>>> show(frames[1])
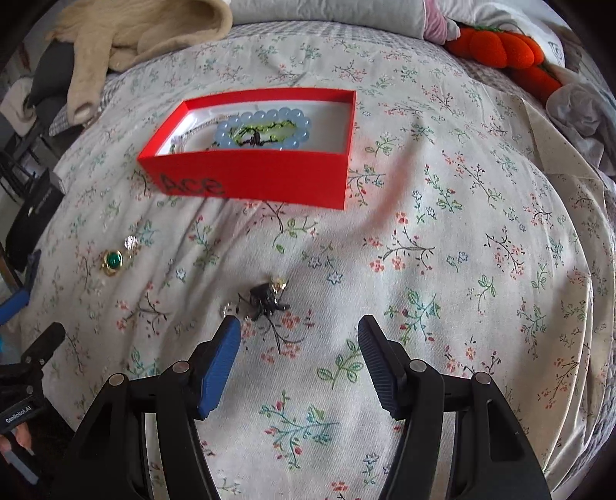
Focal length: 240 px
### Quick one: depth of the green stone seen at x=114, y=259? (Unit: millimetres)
170 mm

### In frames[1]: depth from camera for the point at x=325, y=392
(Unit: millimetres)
124 mm

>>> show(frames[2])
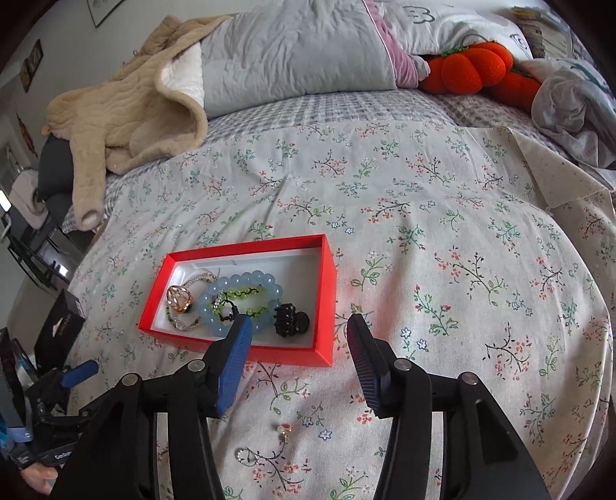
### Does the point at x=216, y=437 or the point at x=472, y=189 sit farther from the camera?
the point at x=472, y=189

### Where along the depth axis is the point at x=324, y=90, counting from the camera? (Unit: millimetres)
549 mm

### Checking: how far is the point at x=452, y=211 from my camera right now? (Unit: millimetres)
231 mm

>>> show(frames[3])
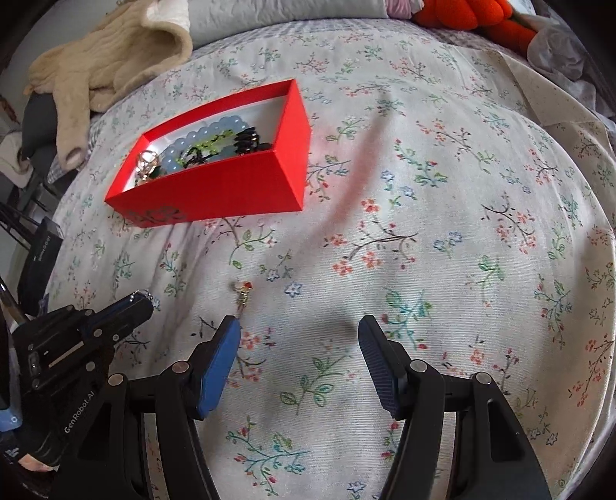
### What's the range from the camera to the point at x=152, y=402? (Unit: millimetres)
58 mm

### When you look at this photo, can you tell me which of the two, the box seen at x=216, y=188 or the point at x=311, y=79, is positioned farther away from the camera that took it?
the point at x=311, y=79

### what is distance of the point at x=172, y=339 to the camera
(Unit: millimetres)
141 mm

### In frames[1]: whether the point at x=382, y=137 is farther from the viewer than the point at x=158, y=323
yep

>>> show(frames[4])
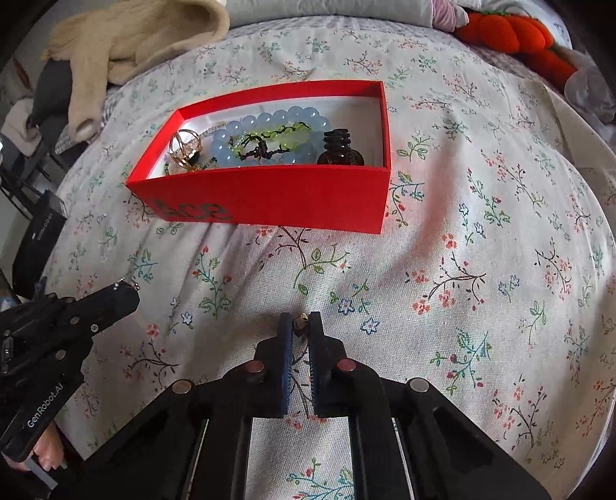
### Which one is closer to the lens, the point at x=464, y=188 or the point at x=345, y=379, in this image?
the point at x=345, y=379

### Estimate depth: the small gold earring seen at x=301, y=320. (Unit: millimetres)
125 mm

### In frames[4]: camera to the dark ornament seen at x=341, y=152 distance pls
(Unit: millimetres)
106 mm

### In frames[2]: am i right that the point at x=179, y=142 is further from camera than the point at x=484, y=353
yep

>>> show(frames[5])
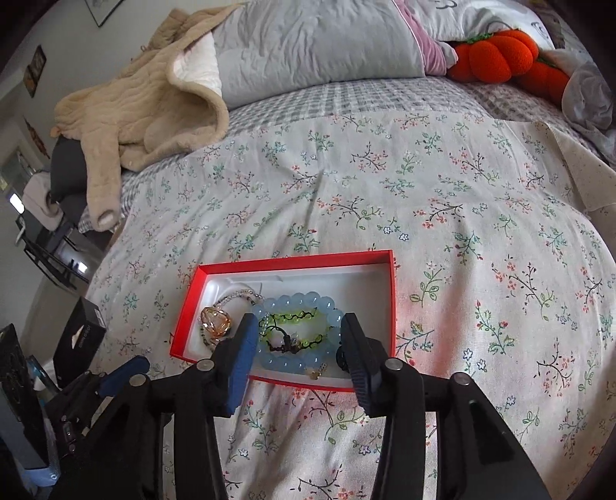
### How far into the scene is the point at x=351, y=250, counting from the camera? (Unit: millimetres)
226 mm

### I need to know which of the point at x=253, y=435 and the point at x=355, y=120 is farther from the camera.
the point at x=355, y=120

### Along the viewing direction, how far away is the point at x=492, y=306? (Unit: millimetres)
150 mm

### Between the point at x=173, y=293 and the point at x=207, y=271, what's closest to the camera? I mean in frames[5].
the point at x=207, y=271

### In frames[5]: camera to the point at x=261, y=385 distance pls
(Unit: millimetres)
188 mm

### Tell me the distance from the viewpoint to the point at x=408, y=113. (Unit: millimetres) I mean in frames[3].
180 mm

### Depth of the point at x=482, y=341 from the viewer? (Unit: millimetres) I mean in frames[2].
147 mm

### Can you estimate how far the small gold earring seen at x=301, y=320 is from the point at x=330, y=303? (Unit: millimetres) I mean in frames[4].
18 mm

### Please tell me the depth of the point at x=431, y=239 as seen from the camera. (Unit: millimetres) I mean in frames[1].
167 mm

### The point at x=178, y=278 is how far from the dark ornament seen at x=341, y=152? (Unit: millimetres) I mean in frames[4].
139 mm

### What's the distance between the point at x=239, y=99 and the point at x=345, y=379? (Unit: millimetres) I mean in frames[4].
198 mm

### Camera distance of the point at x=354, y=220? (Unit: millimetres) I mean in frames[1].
176 mm

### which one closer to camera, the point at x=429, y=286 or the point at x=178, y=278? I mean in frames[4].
the point at x=429, y=286

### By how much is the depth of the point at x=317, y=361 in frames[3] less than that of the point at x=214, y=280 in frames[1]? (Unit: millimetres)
43 mm

